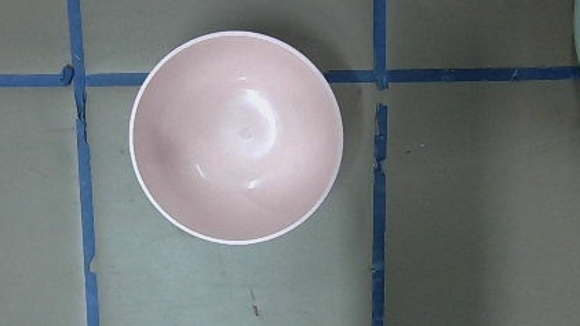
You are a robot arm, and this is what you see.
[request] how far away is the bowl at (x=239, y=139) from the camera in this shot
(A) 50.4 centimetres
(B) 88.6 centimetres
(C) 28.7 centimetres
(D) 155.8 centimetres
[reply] A
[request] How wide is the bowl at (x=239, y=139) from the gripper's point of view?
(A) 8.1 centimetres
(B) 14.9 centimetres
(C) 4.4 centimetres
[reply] B
